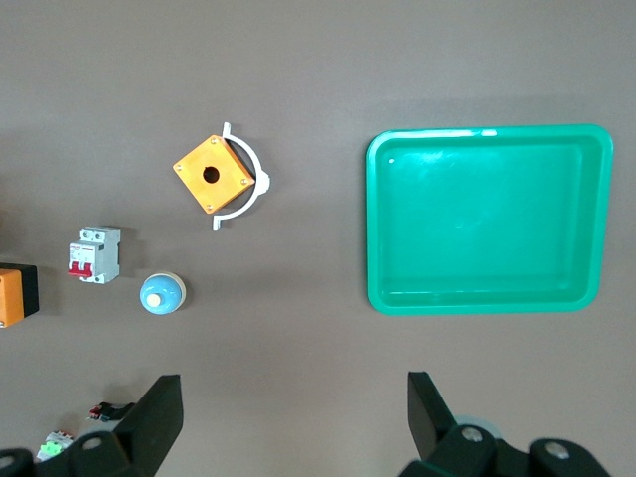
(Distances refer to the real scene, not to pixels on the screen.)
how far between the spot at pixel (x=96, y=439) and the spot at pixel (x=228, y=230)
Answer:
0.483 m
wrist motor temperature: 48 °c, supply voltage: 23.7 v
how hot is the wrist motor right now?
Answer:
48 °c
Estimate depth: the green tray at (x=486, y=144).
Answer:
0.534 m
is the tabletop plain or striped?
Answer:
plain
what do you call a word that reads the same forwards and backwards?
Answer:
a palindrome
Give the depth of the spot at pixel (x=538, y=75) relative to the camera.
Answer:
0.522 m
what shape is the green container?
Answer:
it's a rectangle with rounded corners.
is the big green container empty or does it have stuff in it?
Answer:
it's empty
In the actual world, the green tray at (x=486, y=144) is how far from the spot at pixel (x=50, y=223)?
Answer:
0.656 m
